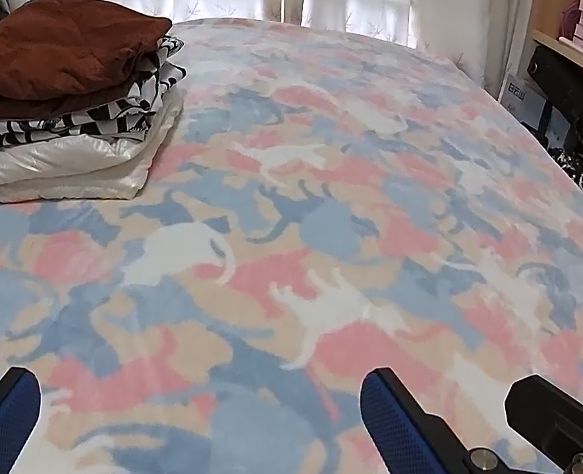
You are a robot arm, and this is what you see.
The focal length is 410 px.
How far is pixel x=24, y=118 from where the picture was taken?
404 mm
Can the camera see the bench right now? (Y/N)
N
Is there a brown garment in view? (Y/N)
Y
